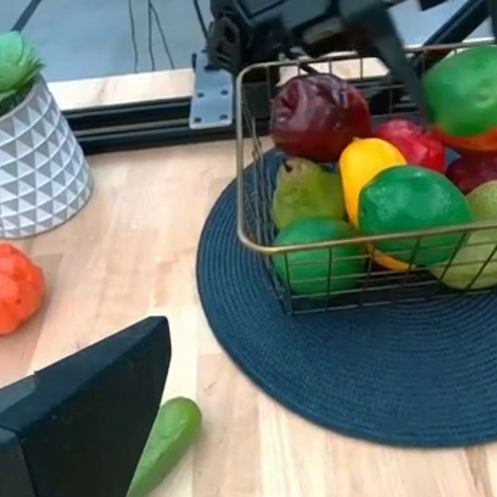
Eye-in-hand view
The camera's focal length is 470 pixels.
<question>If the image were rotated 180 degrees in its own plane, which side of the rough green oval fruit at (x=305, y=279) would the cucumber at (x=177, y=424) be on, left or right?</question>
<answer>right</answer>
<question>From the camera's viewpoint, should the cucumber at (x=177, y=424) be moved right or left to close the sideways gap to the rough green oval fruit at (x=305, y=279)?</question>
<answer>right</answer>
<question>Sorting the cucumber at (x=177, y=424) and the rough green oval fruit at (x=305, y=279) by pixel row counted from the top, smallest first, which ends up first in the list: the rough green oval fruit at (x=305, y=279) or the cucumber at (x=177, y=424)?</question>
<answer>the rough green oval fruit</answer>
